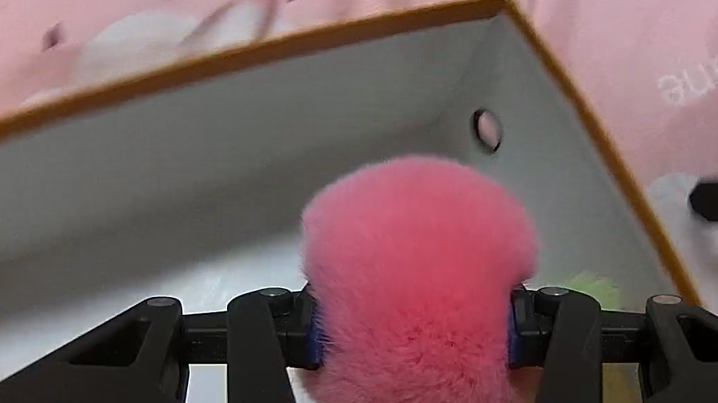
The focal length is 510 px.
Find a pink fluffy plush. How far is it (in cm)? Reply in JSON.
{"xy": [416, 249], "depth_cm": 11.2}
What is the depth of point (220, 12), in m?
0.293
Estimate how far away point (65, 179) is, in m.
0.176
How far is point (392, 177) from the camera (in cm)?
12.6
